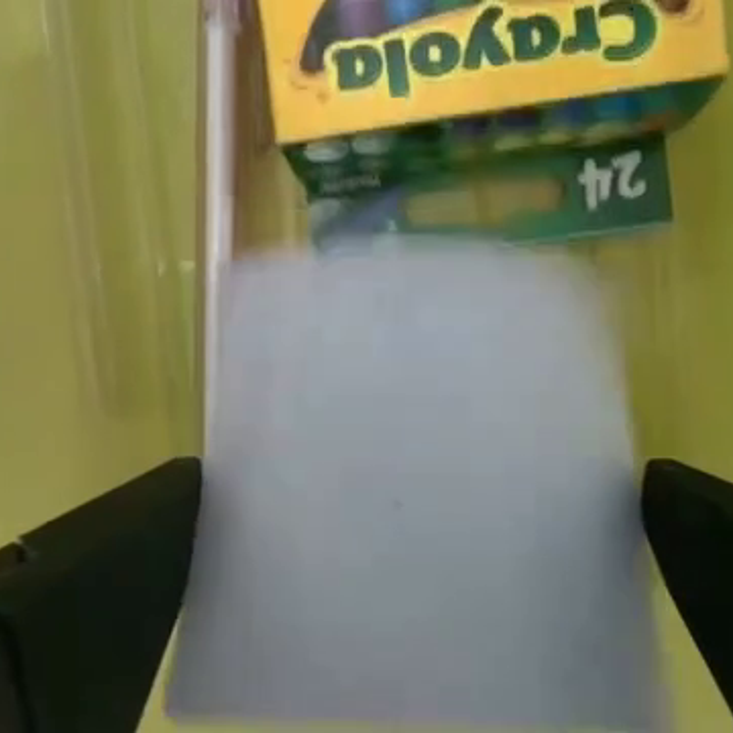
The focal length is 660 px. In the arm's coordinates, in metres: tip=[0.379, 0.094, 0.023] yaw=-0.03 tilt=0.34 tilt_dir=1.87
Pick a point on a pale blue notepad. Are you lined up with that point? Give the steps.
Pale blue notepad: pixel (414, 479)
Spot straight below the gripper: (431, 467)
Gap right in the image ≈ -0.004 m
Gap up in the image ≈ -0.002 m
Image right, in the arm's axes = (cos(yaw), sin(yaw)) = (cos(-0.03), sin(-0.03)) = (1.000, -0.030)
Image up, in the arm's axes = (-sin(yaw), cos(yaw)) = (0.030, 1.000)
Move = gap right × image right + gap up × image up = -0.004 × (1.000, -0.030) + (-0.002) × (0.030, 1.000) = (-0.004, -0.002) m
New position = tip + move = (0.379, 0.094) + (-0.004, -0.002) = (0.375, 0.092) m
Length of the move = √((-0.004)² + (-0.002)²) = 0.004 m
Lined up (within 0.02 m)? 0.004 < 0.02, so yes
